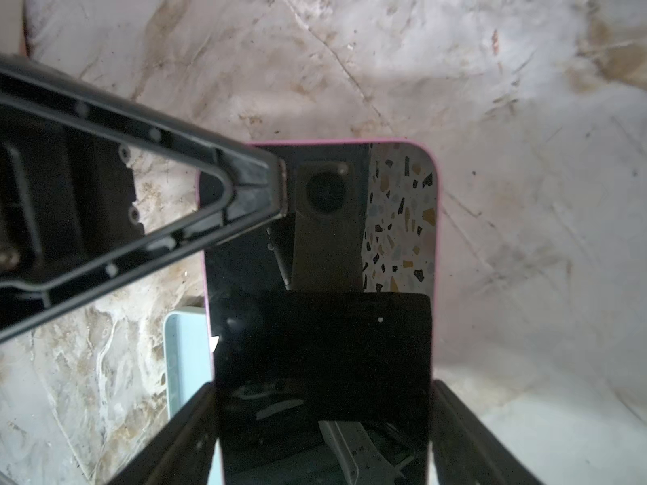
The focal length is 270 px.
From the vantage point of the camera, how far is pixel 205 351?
0.175 m

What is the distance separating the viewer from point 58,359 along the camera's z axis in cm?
24.0

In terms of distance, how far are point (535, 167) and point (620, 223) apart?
0.034 m

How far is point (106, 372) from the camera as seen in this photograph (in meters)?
0.216

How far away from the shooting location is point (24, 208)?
0.214ft

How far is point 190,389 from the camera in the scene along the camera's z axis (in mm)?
182

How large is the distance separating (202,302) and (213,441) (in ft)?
0.323

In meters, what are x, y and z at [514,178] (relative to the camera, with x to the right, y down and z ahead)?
(0.078, -0.025, 0.110)

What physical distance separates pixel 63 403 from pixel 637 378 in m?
0.381

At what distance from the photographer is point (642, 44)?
0.094 metres

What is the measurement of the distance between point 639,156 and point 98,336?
329 mm

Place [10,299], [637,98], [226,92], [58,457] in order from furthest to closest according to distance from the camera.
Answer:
[58,457] → [226,92] → [637,98] → [10,299]

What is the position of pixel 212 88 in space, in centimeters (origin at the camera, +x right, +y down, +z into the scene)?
(-6.6, -8.6, 16.2)

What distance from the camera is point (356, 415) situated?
93 mm

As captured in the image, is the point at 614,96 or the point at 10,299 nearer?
the point at 10,299

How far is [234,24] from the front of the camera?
0.154 m

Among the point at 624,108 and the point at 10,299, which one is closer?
the point at 10,299
